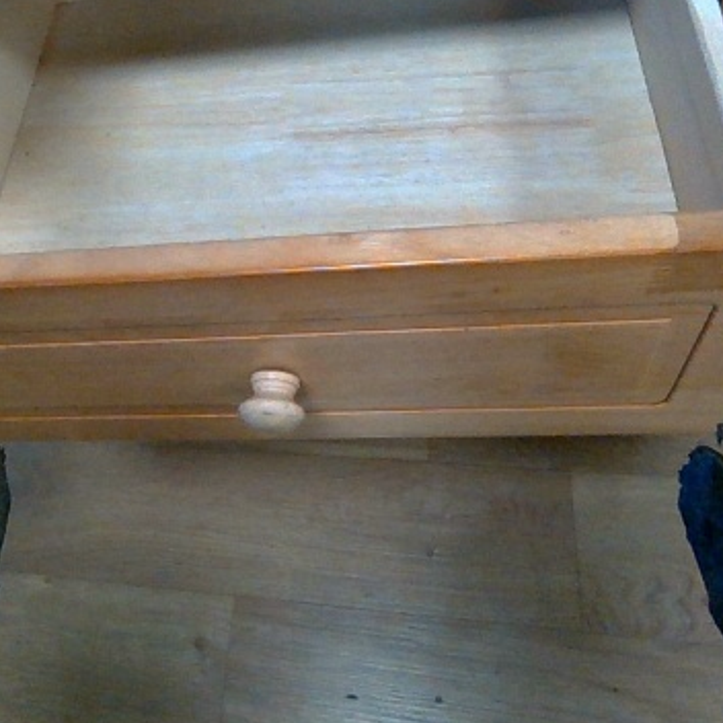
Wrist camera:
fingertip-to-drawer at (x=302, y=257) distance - 0.148 meters.
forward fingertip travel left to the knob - 0.163 meters.
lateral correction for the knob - Left: 0.005 meters.
